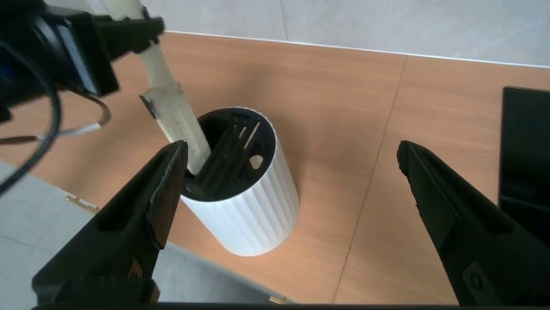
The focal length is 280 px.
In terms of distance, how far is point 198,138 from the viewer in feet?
1.120

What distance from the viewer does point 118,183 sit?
0.643 metres

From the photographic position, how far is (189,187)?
1.043 ft

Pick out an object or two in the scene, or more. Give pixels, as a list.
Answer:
- holder [249,207]

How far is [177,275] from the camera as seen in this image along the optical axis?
1317mm

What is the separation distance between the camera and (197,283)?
129.2 centimetres
